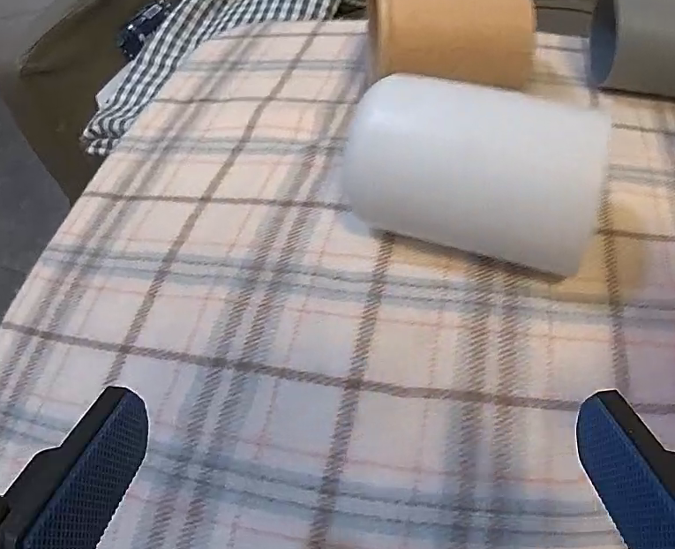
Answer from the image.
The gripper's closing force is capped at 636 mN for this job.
Input: what is distance of the spot at pixel (358, 123) to the camera
Output: 8.2 inches
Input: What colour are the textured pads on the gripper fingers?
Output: The gripper pads are dark blue.
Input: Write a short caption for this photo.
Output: Gripper facing cylindrical objects on plaid cloth
Input: Find which of the plaid-covered table at (290, 342) and the grey cup at (665, 45) lies farther from the camera.
Output: the grey cup
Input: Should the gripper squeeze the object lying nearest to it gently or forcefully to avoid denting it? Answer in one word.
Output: Gently
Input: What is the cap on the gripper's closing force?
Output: The closing force is capped at 636 mN.
